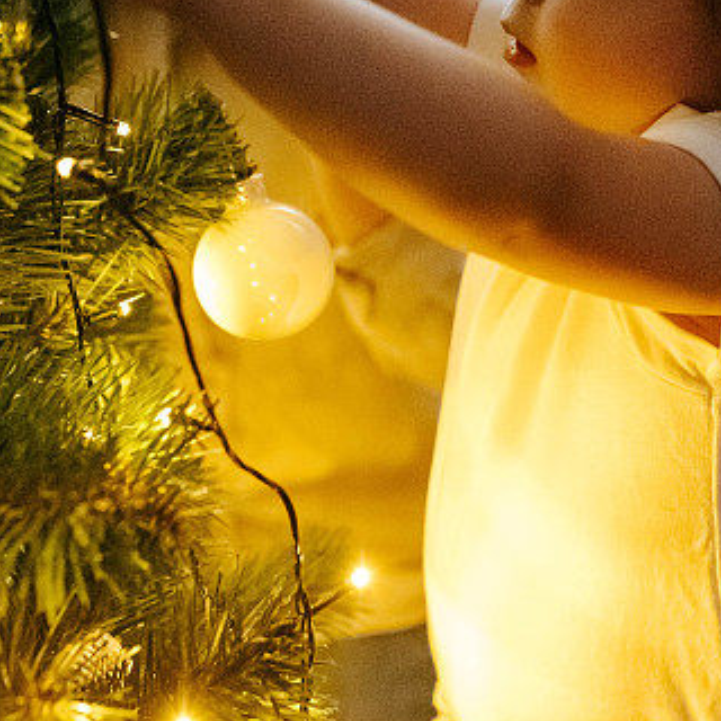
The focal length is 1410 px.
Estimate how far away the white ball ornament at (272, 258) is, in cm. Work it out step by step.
Edge pixels: (210, 227), (314, 320)
Physical span: about 5.2 cm
Span in pixels = sqrt((314 - 210)^2 + (320 - 227)^2) = 140 px
Depth = focal length * physical span / span in pixels = 1410 * 5.2 / 140 = 52.4 cm
